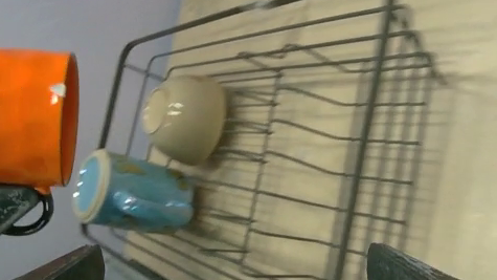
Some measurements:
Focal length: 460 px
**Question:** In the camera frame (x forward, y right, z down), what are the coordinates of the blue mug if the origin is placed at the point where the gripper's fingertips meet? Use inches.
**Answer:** (13.8, -4.4, 0.6)

